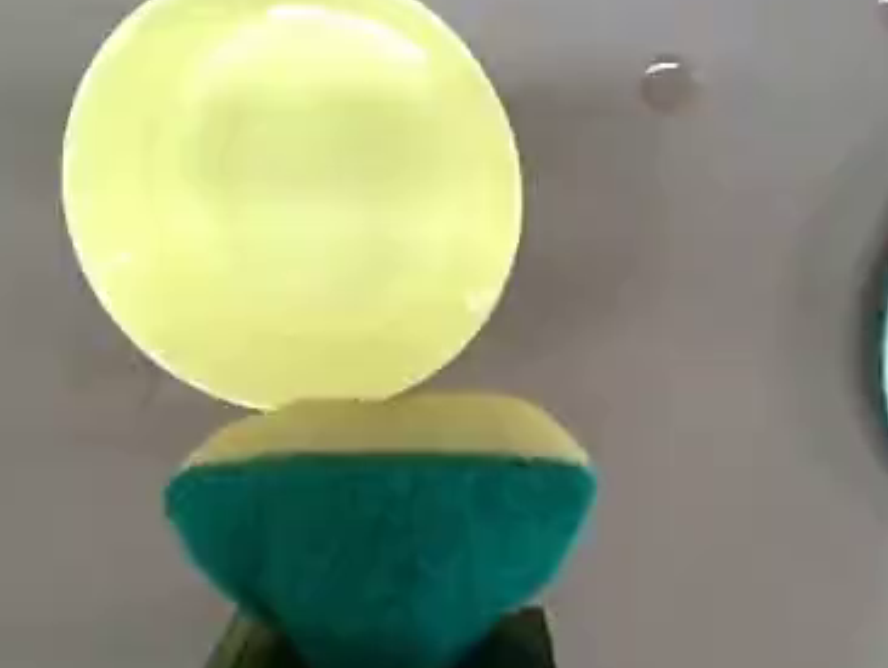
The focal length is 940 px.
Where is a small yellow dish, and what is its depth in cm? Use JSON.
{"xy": [292, 178], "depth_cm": 28.0}
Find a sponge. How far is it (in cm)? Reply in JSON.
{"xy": [374, 572], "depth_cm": 12.6}
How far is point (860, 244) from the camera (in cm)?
29.8
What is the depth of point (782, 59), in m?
0.28
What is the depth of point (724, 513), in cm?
33.1
